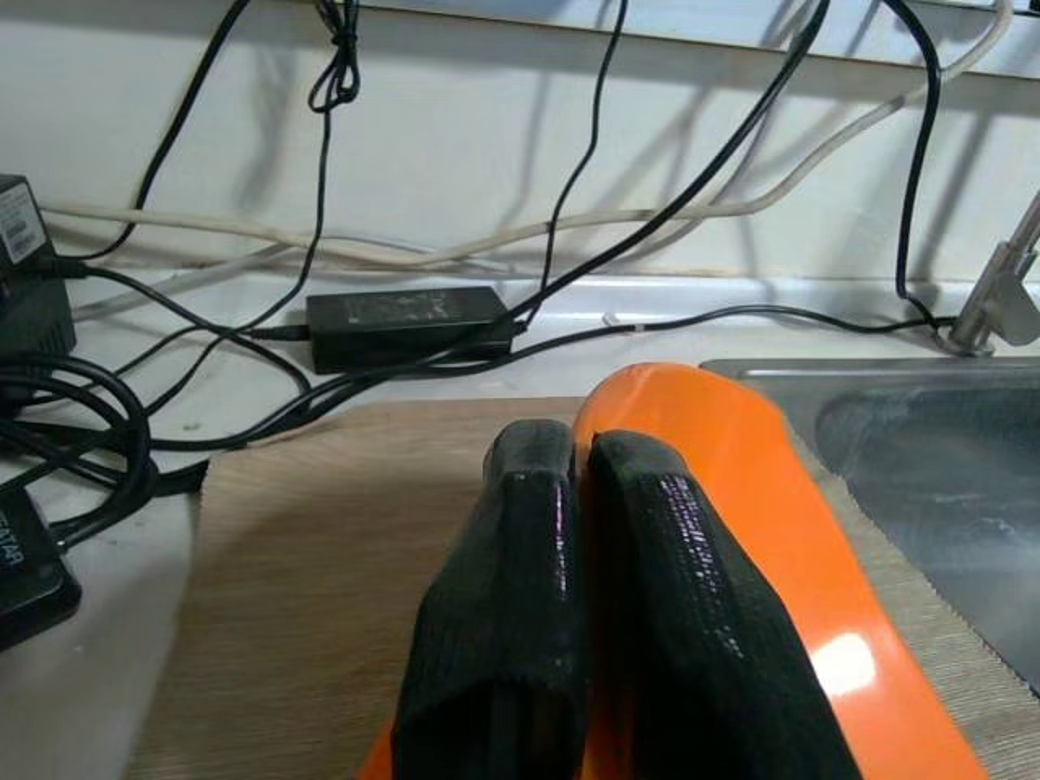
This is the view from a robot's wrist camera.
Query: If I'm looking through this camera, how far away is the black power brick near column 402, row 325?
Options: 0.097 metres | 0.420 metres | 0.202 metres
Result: 0.420 metres
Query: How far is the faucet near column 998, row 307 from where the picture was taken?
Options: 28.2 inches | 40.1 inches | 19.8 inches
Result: 19.8 inches
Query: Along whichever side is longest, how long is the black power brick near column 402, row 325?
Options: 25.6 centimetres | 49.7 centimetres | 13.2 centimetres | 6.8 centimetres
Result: 13.2 centimetres
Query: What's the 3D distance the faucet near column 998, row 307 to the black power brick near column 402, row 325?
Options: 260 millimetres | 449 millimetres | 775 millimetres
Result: 449 millimetres
